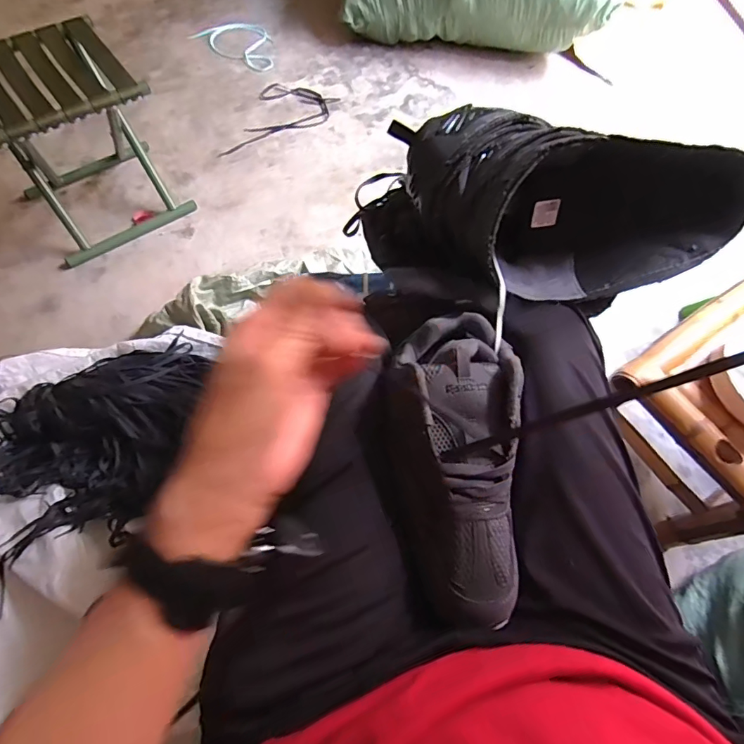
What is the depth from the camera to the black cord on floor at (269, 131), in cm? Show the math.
Edge pixels: (220, 153), (329, 117)
True size parallel to the image plane ≈ 30.9 cm
Size in the image = √((329 - 220)² + (153 - 117)²) = 115 px
Focal length ≈ 450 px
Distance from the camera = focal length · true size / size in the image = 450 · 30.9 / 115 = 120.9 cm
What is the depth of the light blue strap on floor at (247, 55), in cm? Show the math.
Edge pixels: (196, 32), (272, 67)
True size parallel to the image plane ≈ 25.5 cm
Size in the image = √((272 - 196)² + (67 - 32)²) = 84 px
Distance from the camera = focal length · true size / size in the image = 450 · 25.5 / 84 = 136.6 cm
